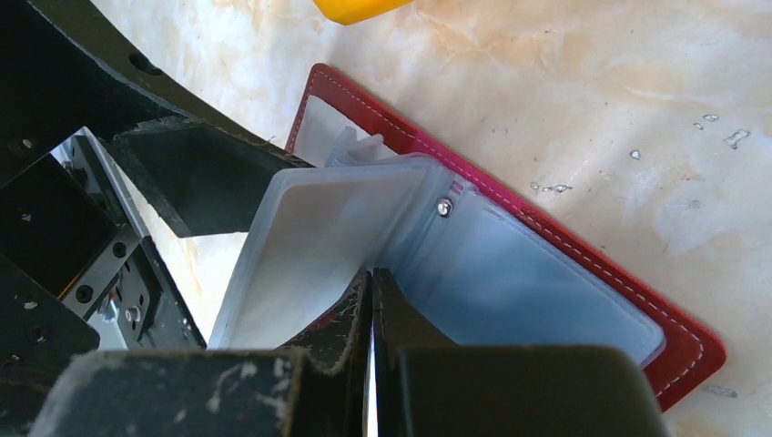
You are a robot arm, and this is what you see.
(1) Is the pocket located at x=309, y=228 more than 2 cm distant from the gripper fingertips along a straight line?
Solution: yes
(2) In image coordinates, is the pocket located at x=309, y=228 located right or left of the holder located at x=591, y=264?
Solution: left
